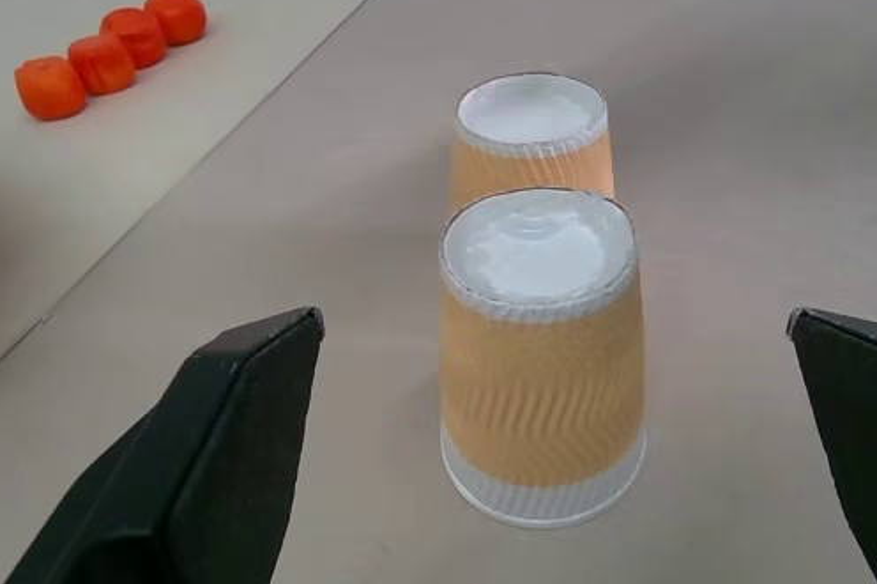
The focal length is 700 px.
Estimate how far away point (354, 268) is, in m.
0.30
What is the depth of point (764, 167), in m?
0.34
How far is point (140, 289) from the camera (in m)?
0.30
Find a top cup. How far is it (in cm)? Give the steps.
Location: (527, 128)
Edge pixels: (454, 146), (607, 130)
Span in pixels = √((607 − 454)² + (146 − 130)²) = 154 px
Physical span ≈ 5.1 cm
Distance from the camera = focal length × physical span / span in pixels = 700 × 5.1 / 154 = 23.2 cm
